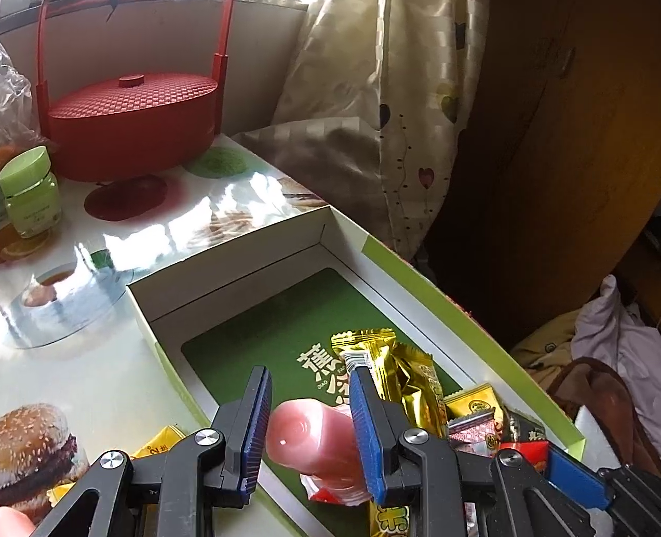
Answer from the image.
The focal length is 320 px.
Question: Check if the point at (254, 317) is closer to camera than the point at (297, 424). Reply YES or NO.
Answer: NO

Question: Check if the point at (560, 330) is closer to camera than the point at (306, 75). Reply YES or NO.
Answer: NO

Question: Check if the point at (525, 268) is closer to camera than the point at (143, 299). Reply YES or NO.
Answer: NO

